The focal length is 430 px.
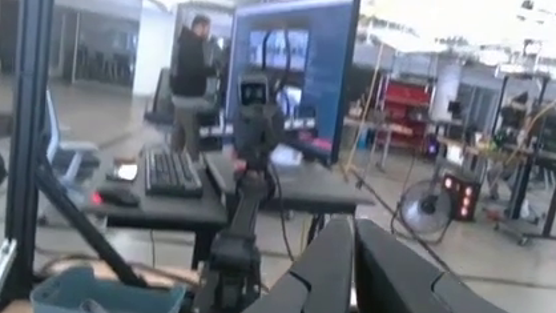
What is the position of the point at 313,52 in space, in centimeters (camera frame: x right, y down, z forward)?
(8.9, -25.5, 107.9)

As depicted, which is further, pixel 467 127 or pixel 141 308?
pixel 467 127

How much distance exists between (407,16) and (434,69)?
0.682 m

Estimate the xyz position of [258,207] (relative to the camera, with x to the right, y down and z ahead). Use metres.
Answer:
(-0.035, 0.098, 0.855)

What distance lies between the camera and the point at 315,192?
3.964ft

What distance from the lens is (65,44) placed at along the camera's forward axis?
437.1 centimetres

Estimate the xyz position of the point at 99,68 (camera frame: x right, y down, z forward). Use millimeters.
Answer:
(-1727, -852, 4421)

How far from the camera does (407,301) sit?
0.215 ft

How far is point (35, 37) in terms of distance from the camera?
681mm

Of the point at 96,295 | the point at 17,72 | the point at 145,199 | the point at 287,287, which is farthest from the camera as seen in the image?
the point at 145,199

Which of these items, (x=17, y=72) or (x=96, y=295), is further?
(x=96, y=295)

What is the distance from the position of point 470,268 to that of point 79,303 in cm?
315.2

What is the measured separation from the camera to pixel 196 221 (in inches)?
42.42

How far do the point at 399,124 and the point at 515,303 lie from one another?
7.697 ft

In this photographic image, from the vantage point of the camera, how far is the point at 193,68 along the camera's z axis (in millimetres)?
3768

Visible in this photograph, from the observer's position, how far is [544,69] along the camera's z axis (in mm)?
4401

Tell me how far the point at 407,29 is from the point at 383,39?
21.04 inches

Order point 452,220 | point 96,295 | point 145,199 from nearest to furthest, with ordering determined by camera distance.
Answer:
1. point 96,295
2. point 145,199
3. point 452,220

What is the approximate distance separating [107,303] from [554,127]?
13.241 ft

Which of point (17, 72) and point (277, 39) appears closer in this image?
point (17, 72)

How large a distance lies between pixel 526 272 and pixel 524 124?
1.455m

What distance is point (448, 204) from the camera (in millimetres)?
3689

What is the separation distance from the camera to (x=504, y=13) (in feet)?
14.588
